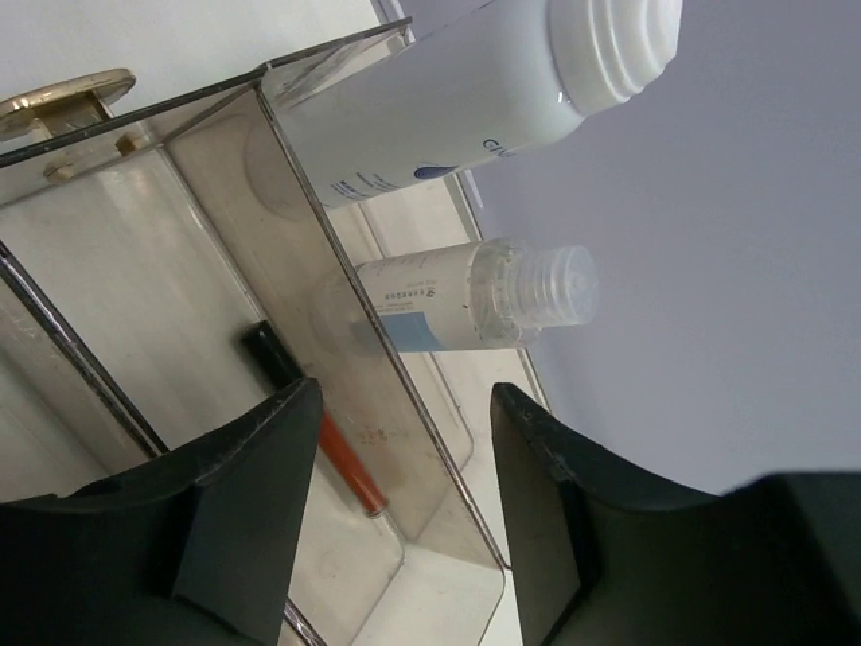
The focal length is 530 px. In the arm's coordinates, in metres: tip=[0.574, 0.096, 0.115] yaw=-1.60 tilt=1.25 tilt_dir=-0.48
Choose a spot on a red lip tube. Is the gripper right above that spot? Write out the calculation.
Red lip tube: pixel (343, 459)
Spot straight below the gripper: (233, 394)
Gap right in the picture ~ 0.048 m
Gap up in the picture ~ -0.028 m
Picture right, in the arm's axes = (cos(yaw), sin(yaw)) = (cos(-1.60), sin(-1.60)) = (-0.029, -1.000)
Picture up, in the arm's axes = (-sin(yaw), cos(yaw)) = (1.000, -0.029)
Move = gap right * picture right + gap up * picture up = 0.048 * (-0.029, -1.000) + (-0.028) * (1.000, -0.029) = (-0.029, -0.047) m
New position = tip + move = (0.574, 0.096) + (-0.029, -0.047) = (0.545, 0.049) m
Length of the move = sqrt((-0.029)**2 + (-0.047)**2) = 0.055 m
Lined up (within 0.02 m)? 0.055 >= 0.02, so no
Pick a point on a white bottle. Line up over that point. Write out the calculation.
White bottle: pixel (458, 101)
Spot straight below the gripper: (233, 394)
Gap right in the picture ~ 0.001 m
Gap up in the picture ~ 0.082 m
Picture right, in the arm's axes = (cos(yaw), sin(yaw)) = (cos(-1.60), sin(-1.60)) = (-0.029, -1.000)
Picture up, in the arm's axes = (-sin(yaw), cos(yaw)) = (1.000, -0.029)
Move = gap right * picture right + gap up * picture up = 0.001 * (-0.029, -1.000) + 0.082 * (1.000, -0.029) = (0.082, -0.003) m
New position = tip + move = (0.574, 0.096) + (0.082, -0.003) = (0.656, 0.093) m
Length of the move = sqrt(0.082**2 + (-0.003)**2) = 0.082 m
Lined up before moving (within 0.02 m)? 0.082 >= 0.02, so no
